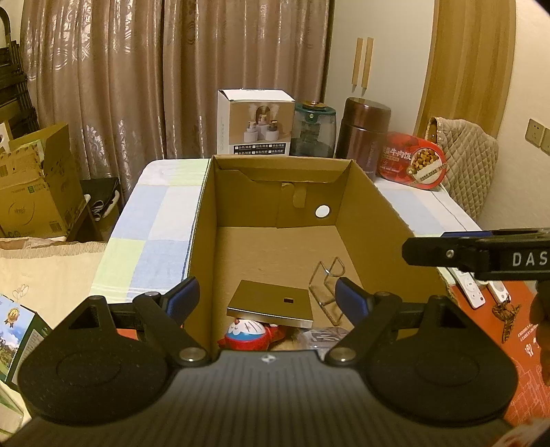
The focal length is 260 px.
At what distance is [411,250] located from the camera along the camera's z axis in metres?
0.153

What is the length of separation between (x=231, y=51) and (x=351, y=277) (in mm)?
1288

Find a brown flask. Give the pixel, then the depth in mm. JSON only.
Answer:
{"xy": [363, 138], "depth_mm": 522}

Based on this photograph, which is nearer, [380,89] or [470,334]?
[470,334]

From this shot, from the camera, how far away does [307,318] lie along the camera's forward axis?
0.245 m

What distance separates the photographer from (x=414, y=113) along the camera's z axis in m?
0.658

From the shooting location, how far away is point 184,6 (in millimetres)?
913

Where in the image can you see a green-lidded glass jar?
(313, 132)

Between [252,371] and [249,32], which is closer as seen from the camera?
[252,371]

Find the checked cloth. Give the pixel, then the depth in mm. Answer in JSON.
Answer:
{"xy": [158, 220], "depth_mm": 422}

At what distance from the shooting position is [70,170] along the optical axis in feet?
2.770

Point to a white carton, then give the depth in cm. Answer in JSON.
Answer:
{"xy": [256, 126], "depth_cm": 46.8}

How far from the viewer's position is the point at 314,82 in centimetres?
129.1

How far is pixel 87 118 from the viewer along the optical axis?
1145 mm

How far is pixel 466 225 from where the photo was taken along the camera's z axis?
1.589 feet

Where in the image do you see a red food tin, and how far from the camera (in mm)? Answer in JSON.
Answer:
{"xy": [411, 160], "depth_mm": 583}

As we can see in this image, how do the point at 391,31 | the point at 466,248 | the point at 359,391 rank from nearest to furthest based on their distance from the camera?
1. the point at 359,391
2. the point at 466,248
3. the point at 391,31

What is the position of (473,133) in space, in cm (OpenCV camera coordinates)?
(69.8, -28.6, 62.9)

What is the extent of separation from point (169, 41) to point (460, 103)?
127.7 cm

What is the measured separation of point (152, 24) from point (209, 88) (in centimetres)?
50.7

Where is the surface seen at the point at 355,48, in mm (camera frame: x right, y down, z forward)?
(385, -744, 901)

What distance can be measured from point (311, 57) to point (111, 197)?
137.5 cm
